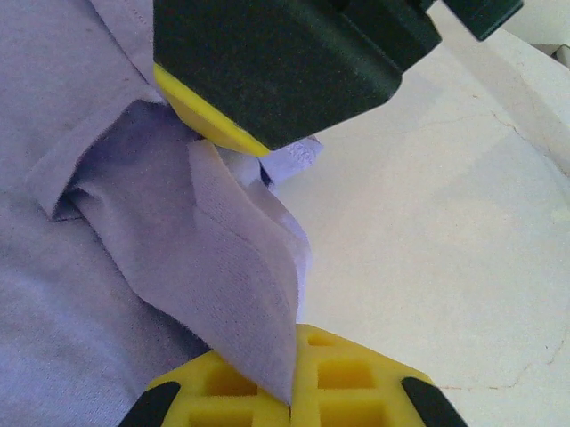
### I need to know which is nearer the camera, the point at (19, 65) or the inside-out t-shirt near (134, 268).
inside-out t-shirt near (134, 268)

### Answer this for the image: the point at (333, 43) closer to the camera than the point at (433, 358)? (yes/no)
Yes

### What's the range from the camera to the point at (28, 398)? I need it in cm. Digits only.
10.3

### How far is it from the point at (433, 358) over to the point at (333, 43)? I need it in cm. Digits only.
14.2

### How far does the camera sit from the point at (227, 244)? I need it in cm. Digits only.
8.9

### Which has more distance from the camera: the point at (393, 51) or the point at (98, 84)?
point at (98, 84)

